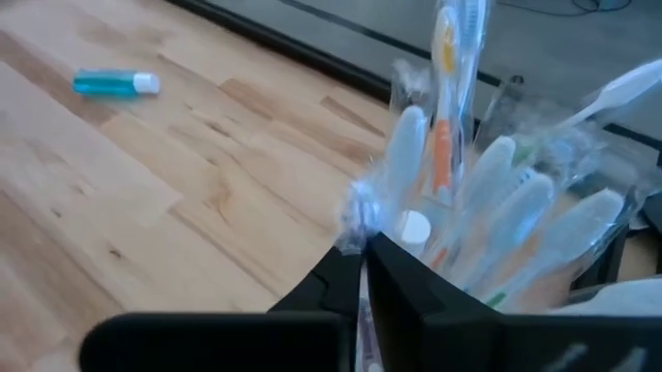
**Question:** If a crop mistakenly cut the white cap at (146, 81) out of the photo, which half was kept, right or left?
(a) right
(b) left
**Answer:** a

**Question:** Which half of the photo would a careless crop have to discard to lose the white cap at (146, 81), left or right?
(a) left
(b) right
**Answer:** a

